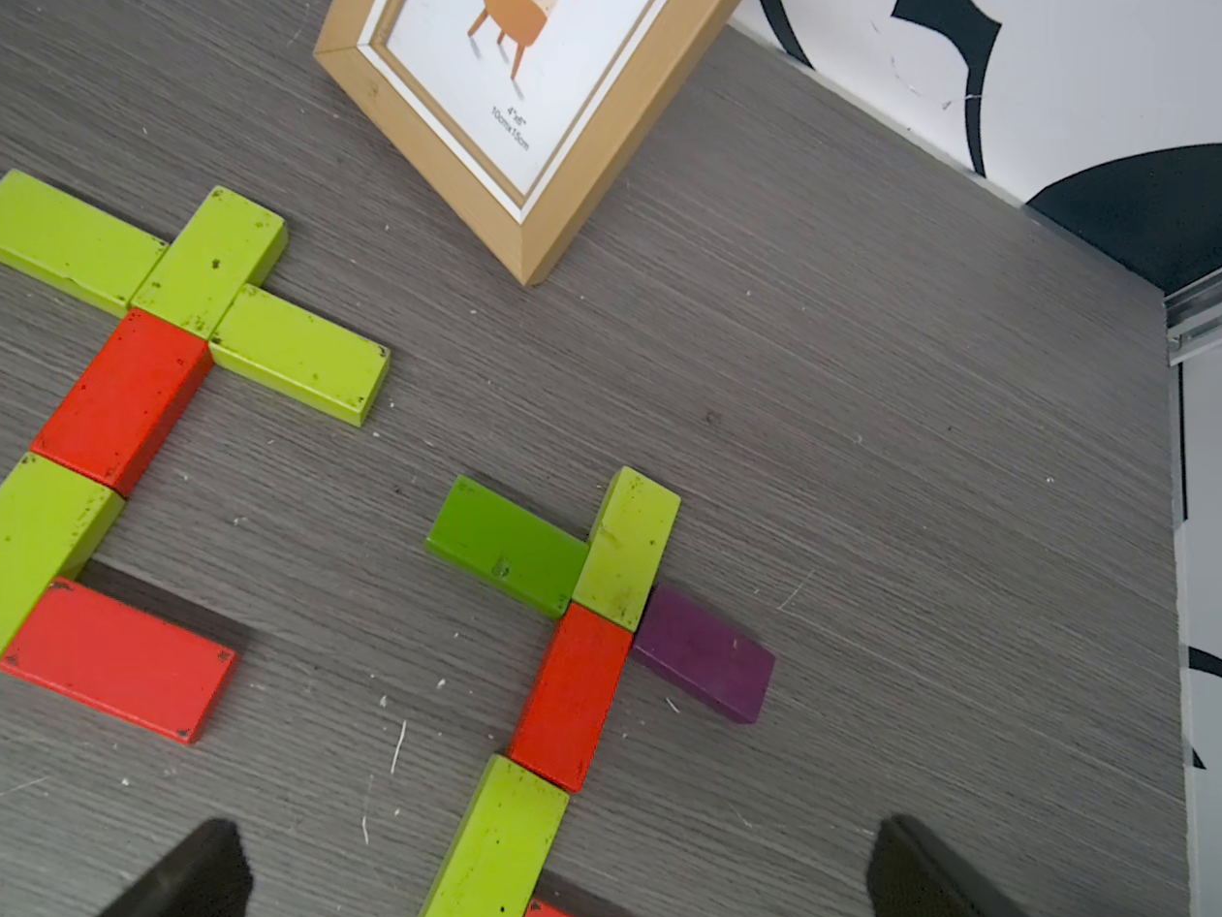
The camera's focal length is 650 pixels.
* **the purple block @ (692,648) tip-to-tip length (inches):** 2
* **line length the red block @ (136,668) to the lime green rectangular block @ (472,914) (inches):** 5
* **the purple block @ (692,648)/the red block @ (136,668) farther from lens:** purple block
